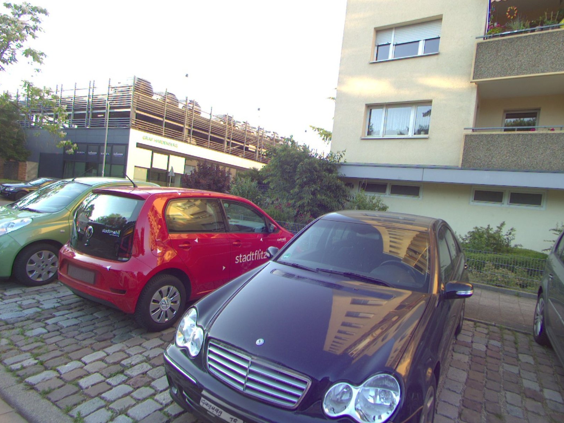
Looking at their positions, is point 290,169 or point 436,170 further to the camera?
point 290,169

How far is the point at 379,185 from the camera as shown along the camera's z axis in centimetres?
1305

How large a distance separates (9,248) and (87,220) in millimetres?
1542

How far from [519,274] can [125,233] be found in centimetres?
817

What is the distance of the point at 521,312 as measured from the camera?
18.0ft

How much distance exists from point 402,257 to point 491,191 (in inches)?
347

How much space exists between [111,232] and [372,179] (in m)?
10.8

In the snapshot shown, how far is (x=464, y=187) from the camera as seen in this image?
11.2 meters

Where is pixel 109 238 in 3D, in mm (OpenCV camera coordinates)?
(-1710, 261, 3491)

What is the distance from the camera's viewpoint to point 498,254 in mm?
8812

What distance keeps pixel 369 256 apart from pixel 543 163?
8626mm

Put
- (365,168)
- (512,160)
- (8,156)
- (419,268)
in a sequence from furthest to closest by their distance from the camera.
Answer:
(8,156) > (365,168) > (512,160) > (419,268)

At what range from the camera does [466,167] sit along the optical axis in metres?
10.8

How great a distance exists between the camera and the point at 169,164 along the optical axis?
103 ft

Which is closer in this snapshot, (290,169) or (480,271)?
(480,271)

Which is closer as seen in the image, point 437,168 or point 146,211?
point 146,211

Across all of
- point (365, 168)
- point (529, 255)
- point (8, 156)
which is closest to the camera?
point (529, 255)

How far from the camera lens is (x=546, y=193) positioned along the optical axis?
997 cm

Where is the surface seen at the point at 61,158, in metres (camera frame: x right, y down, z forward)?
(-20.39, -4.67, 32.95)

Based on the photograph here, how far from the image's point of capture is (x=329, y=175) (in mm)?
13114

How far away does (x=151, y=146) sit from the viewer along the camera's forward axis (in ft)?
97.5

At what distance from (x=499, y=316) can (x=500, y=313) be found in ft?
0.23

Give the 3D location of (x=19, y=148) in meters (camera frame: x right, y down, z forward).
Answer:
(-22.18, -5.11, 30.21)
